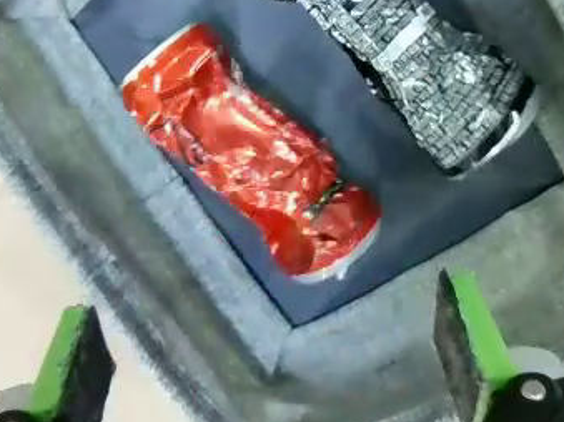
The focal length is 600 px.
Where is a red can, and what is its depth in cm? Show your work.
Pixel: (185, 92)
Edge pixels: (151, 53), (354, 259)
Size in the image = √((354 − 151)² + (259 − 53)²) = 289 px
True size ≈ 12.1 cm
Depth = focal length × true size ÷ size in the image = 600 × 12.1 ÷ 289 = 25.1 cm
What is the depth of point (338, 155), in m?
0.282
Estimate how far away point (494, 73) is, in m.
0.215
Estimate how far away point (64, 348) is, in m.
0.123
